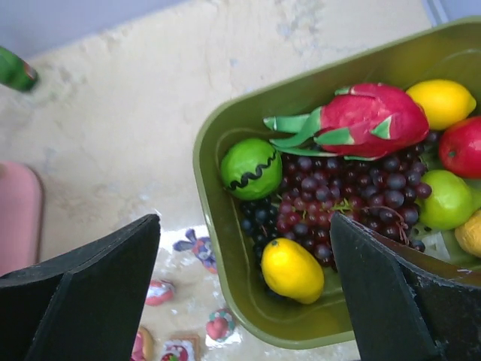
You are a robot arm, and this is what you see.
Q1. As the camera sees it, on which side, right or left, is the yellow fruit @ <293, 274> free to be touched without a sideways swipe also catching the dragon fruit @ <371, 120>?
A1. left

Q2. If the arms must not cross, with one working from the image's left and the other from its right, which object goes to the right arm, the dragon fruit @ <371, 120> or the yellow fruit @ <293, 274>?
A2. the dragon fruit

